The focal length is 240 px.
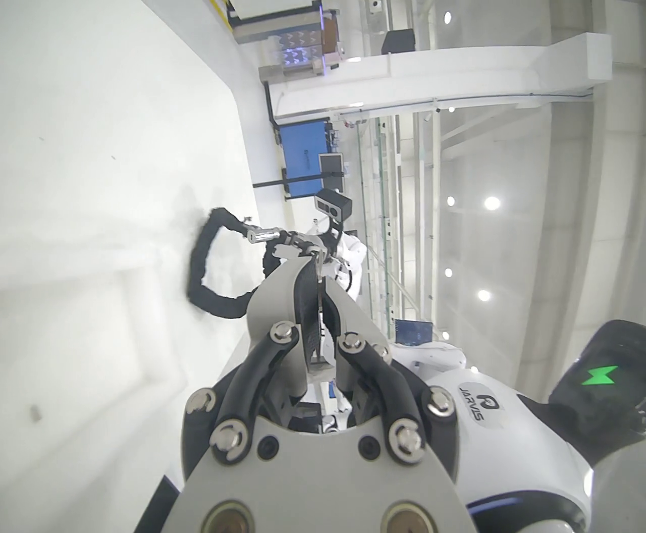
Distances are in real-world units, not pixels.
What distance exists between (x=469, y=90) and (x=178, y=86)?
4253 millimetres

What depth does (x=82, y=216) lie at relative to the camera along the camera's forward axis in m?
0.22

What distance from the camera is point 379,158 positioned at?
4679 millimetres

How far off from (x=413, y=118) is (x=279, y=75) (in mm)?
2586

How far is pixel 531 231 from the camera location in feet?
11.46

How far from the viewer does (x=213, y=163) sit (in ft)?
1.67

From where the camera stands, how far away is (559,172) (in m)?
3.18

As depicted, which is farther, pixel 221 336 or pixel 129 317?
pixel 221 336

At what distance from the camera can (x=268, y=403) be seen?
0.08 metres

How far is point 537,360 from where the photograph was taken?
148.15 inches

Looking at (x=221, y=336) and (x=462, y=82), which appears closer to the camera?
(x=221, y=336)

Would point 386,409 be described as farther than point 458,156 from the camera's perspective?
No

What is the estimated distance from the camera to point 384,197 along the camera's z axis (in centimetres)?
491.2

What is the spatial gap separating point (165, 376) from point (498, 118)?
5.30 meters

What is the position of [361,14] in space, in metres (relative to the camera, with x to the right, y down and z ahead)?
(0.729, -4.108, 3.545)

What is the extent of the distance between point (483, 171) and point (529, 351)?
10.168 feet

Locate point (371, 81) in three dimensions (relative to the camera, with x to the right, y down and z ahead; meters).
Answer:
(0.784, -2.693, 3.250)

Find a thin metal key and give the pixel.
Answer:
(319, 275)
